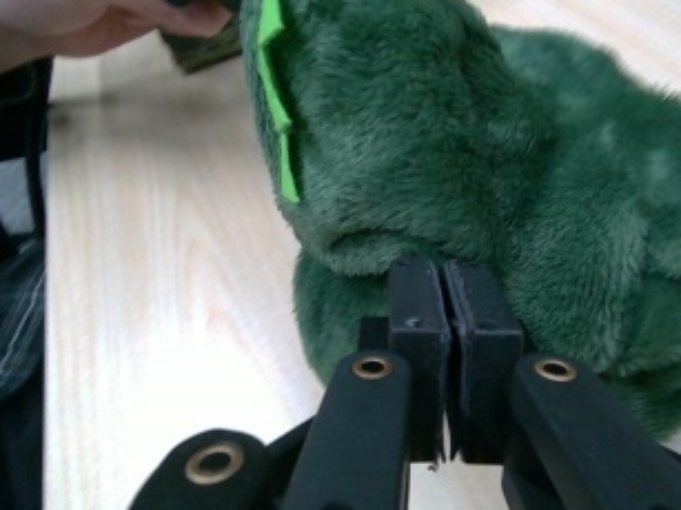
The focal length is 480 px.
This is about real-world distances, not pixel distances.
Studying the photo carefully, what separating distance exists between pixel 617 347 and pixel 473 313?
0.109 ft

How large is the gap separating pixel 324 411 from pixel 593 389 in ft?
0.115

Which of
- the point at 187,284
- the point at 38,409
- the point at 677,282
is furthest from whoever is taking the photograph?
the point at 38,409

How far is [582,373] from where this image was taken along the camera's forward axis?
0.063m

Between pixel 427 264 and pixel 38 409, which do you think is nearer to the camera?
pixel 427 264

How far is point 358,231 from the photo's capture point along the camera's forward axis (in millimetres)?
99

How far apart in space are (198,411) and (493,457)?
0.128 metres

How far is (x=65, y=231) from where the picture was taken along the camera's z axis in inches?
10.08

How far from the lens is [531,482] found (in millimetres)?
65

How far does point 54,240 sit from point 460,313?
0.239 metres

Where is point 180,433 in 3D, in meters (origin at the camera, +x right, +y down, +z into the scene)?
(-0.055, 0.062, 0.173)

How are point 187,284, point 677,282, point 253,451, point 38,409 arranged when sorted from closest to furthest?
point 253,451 < point 677,282 < point 187,284 < point 38,409

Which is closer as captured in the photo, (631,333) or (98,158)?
(631,333)

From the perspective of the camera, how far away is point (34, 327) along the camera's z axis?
0.312 m

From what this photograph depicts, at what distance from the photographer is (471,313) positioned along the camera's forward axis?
0.075 m

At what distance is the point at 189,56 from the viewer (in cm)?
31.7

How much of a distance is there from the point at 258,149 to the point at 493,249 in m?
0.190

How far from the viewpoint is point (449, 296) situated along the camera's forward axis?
86mm

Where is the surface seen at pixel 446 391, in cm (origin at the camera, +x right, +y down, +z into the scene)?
(1.7, 2.2, 7.7)

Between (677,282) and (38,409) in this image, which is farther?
(38,409)

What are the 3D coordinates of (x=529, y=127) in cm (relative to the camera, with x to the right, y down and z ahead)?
(3.9, -2.6, 9.6)

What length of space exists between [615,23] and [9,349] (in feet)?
1.320

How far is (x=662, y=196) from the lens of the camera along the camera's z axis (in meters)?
0.103
